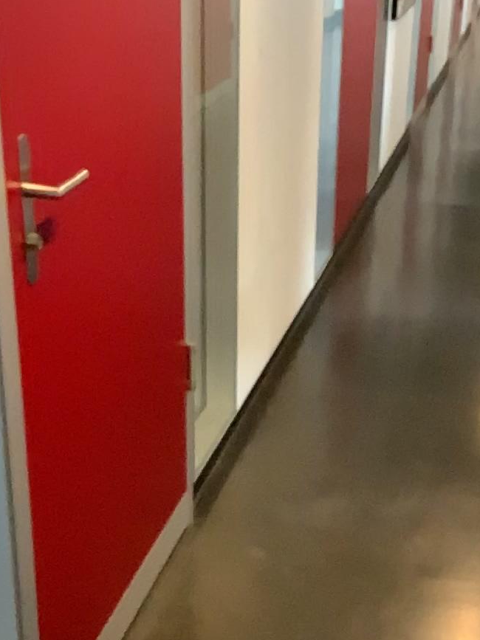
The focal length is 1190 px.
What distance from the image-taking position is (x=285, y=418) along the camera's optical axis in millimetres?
3714

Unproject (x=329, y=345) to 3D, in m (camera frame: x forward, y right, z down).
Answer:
(4.32, 0.33, 0.09)

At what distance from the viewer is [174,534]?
9.52ft

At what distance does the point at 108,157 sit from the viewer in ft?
7.19

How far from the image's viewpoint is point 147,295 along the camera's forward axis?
2394mm

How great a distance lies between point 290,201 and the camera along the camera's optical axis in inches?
160

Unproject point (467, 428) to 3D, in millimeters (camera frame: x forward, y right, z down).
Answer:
(3657, 713, 338)

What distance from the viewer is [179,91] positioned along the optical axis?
2634mm

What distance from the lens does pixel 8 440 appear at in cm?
187

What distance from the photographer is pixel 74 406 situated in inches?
87.1

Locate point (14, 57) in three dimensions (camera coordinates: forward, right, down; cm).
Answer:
(185, -33, -39)

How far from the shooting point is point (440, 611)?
2.67 metres
